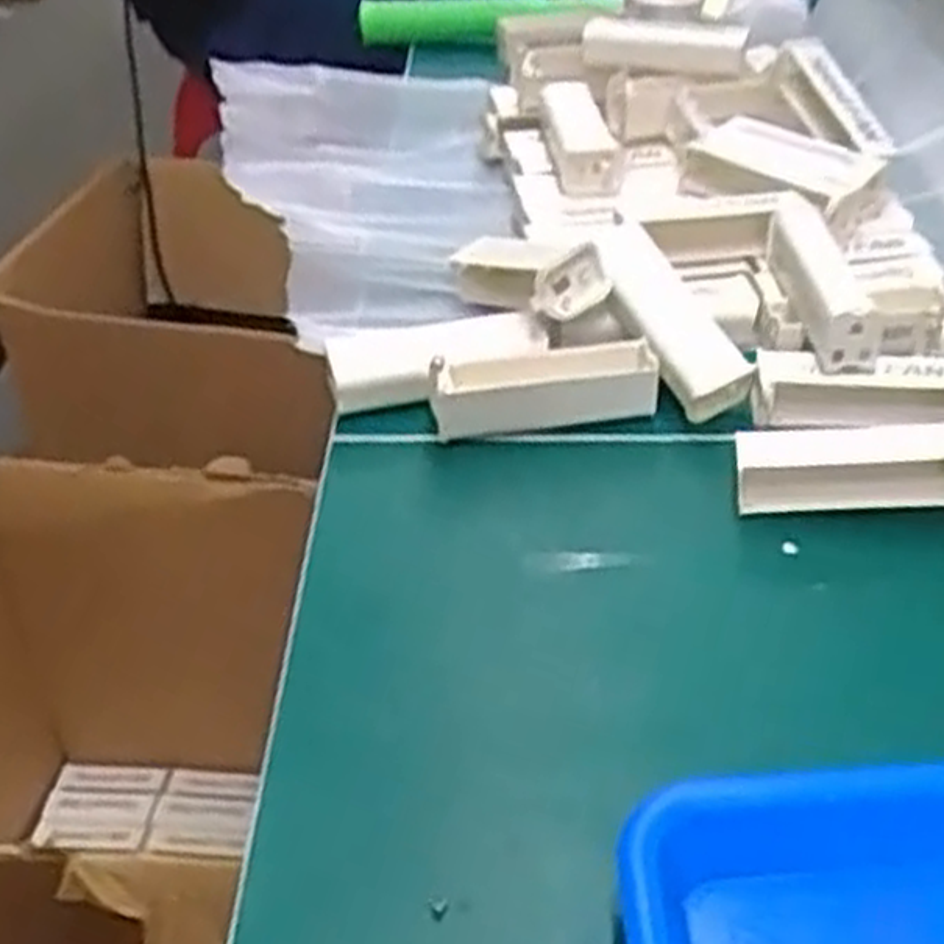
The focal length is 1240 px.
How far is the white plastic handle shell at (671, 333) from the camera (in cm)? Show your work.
Opposite edges: (612, 226), (731, 408)
True size ≈ 10.7 cm
Size in the image = √((731 − 612)² + (408 − 226)²) = 217 px
Distance = focal length × true size / size in the image = 1240 × 10.7 / 217 = 61.1 cm
